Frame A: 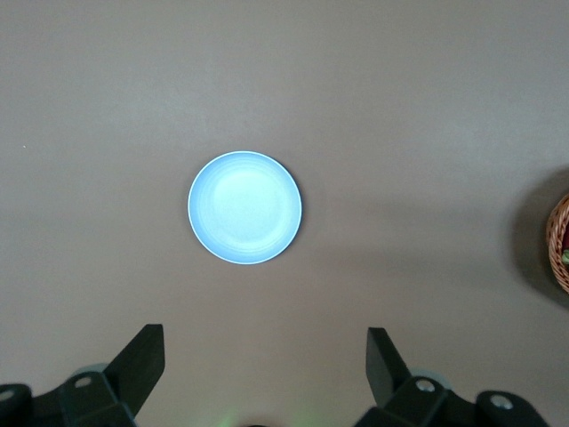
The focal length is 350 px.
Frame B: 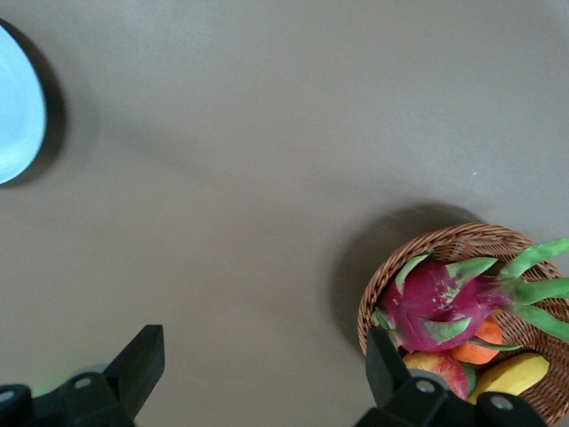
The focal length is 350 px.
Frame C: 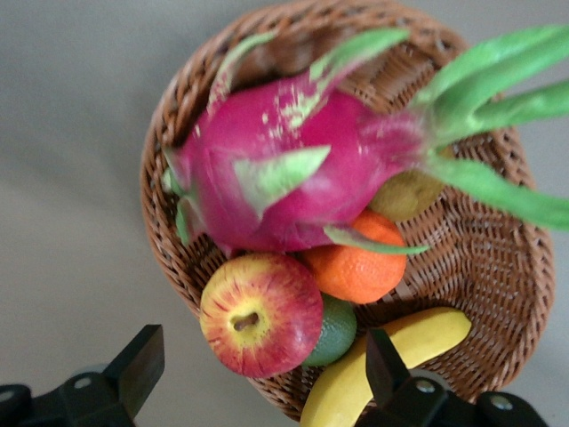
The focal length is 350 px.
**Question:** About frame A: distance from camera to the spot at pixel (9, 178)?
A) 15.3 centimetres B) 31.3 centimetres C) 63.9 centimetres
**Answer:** C)

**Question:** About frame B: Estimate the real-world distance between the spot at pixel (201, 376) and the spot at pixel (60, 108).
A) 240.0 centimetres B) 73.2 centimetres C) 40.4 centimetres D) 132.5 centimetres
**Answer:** C)

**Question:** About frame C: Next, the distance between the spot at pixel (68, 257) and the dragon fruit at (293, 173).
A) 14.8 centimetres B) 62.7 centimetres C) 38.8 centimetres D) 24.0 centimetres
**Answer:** D)

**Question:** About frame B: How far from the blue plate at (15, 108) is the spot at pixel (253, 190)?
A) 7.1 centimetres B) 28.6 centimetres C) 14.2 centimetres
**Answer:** B)

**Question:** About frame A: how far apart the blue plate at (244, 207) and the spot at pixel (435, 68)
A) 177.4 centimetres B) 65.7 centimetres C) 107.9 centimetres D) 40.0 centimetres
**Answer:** D)

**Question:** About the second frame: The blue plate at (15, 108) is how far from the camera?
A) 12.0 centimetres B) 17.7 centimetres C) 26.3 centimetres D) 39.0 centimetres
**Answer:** D)

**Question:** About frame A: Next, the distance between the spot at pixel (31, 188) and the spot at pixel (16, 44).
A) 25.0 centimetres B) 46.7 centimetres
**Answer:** A)

